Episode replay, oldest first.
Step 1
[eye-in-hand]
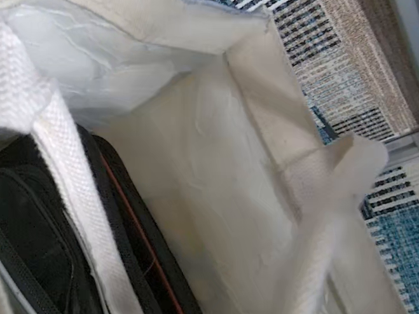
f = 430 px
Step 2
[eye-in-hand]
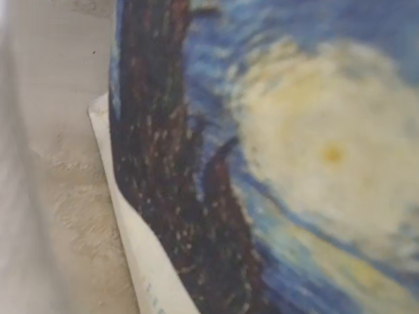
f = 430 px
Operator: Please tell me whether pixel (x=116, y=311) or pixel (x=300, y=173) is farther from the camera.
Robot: Pixel (x=116, y=311), by depth.
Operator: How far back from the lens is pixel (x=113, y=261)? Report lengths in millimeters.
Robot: I'd say 184 millimeters.
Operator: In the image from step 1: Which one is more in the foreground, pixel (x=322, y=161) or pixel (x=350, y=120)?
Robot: Pixel (x=322, y=161) is nearer.
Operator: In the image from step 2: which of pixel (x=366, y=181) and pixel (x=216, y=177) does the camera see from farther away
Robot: It's pixel (x=216, y=177).
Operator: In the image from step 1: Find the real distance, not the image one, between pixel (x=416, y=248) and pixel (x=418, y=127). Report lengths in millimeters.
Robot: The distance is about 182 millimeters.
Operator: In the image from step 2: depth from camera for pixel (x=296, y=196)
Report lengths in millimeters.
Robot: Approximately 81 millimeters.
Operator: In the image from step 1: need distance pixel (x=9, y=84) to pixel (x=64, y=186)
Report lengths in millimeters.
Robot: It comes to 52 millimeters.
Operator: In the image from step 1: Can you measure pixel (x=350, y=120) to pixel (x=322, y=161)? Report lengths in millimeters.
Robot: Estimated: 459 millimeters.
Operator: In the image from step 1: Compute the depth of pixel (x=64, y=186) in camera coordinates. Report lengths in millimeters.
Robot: Around 172 millimeters.
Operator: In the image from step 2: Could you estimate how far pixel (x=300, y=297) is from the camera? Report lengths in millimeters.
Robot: Its depth is about 87 millimeters.
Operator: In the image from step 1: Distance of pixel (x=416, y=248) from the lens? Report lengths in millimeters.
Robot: Roughly 834 millimeters from the viewpoint.
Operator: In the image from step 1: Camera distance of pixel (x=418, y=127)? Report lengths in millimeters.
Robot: Depth: 806 millimeters.
